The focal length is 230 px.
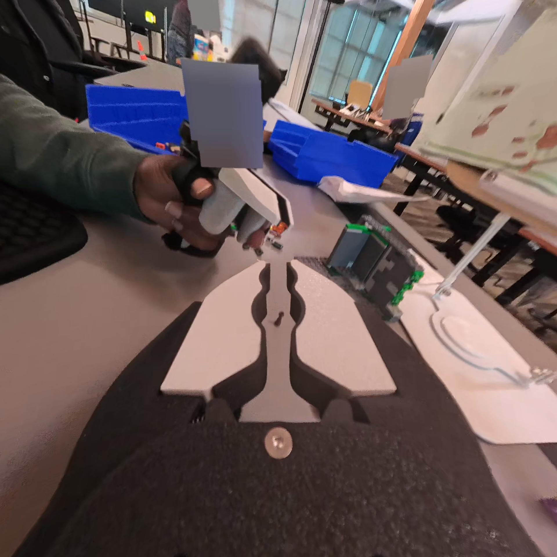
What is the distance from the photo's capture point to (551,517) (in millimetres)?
178

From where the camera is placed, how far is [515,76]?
264mm

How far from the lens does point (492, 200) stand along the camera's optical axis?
10.06 inches

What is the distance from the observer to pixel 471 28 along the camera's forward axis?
3.769m

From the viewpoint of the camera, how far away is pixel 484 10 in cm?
351.6

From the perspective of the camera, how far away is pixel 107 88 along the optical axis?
0.380 m

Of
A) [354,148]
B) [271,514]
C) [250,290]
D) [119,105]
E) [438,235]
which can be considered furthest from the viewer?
[438,235]

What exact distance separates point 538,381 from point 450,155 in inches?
10.97

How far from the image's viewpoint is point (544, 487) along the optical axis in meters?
0.194

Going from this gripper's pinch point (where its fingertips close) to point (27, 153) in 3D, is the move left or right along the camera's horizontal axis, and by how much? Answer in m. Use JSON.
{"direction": "left", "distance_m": 0.250}

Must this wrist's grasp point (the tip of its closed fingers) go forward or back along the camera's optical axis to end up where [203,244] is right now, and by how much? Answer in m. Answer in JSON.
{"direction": "forward", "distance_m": 0.090}

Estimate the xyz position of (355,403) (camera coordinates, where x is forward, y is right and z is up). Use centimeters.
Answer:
(6.2, 2.0, -3.3)

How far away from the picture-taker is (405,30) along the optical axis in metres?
3.327

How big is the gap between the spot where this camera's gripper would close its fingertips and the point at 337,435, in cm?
10.4

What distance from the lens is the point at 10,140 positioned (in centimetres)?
23.1

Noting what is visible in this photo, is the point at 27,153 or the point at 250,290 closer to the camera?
the point at 250,290

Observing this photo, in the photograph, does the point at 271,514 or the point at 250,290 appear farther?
the point at 250,290

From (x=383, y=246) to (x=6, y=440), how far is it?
1.157 feet

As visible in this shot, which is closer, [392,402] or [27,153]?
[392,402]

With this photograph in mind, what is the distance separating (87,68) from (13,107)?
0.899 metres

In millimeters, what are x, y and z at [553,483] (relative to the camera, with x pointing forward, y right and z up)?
(198, 234, -174)

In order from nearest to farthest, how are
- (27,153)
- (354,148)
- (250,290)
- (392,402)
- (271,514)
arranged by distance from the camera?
1. (271,514)
2. (392,402)
3. (250,290)
4. (27,153)
5. (354,148)

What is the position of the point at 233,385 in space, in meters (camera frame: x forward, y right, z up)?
(0.066, -0.013, -0.030)

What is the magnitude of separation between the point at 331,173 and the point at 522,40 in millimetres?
355

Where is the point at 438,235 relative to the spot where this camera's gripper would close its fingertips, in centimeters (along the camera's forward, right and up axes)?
(272.6, 196.5, 51.7)

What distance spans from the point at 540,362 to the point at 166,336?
475mm

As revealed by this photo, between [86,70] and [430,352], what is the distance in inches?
51.17
